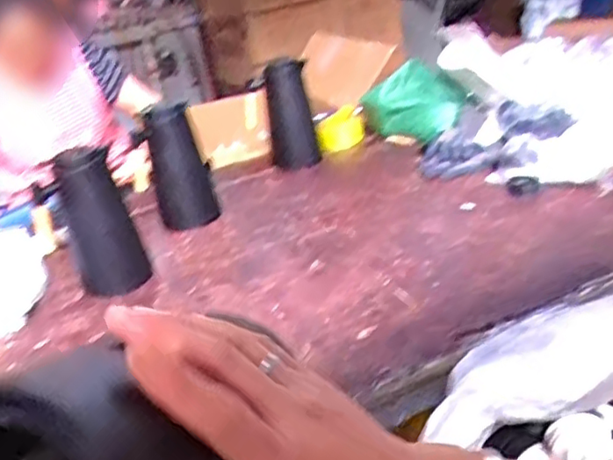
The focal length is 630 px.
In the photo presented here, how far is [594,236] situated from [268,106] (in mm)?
797

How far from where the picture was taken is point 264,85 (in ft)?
4.863

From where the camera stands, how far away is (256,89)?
1.517 meters

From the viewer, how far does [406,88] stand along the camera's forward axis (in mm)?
1581

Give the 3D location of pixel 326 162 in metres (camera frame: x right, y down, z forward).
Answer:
(0.049, -0.167, 1.571)

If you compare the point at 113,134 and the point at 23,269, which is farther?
the point at 113,134

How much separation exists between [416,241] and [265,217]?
0.375 meters

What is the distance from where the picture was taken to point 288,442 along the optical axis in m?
0.274

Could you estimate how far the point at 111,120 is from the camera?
5.734ft

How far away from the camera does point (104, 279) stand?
1.123 metres

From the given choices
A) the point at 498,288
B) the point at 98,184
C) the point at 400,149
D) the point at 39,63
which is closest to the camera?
the point at 498,288

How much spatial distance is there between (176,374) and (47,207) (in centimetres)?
90.1

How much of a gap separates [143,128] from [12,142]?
0.594 meters

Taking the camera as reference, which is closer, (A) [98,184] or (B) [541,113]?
(A) [98,184]

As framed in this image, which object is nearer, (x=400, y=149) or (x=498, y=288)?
(x=498, y=288)

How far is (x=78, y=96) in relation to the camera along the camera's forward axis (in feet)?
5.551

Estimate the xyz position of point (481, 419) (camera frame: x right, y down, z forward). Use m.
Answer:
(0.192, 0.207, 0.692)

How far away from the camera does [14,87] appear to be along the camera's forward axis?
63.43 inches

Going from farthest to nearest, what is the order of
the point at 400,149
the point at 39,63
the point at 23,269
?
the point at 39,63 > the point at 400,149 > the point at 23,269

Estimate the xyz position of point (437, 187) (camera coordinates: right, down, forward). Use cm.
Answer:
(26.4, -8.6, 126.9)

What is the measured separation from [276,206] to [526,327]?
646 mm

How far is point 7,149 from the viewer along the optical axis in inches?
65.47

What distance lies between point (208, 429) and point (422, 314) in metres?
0.705
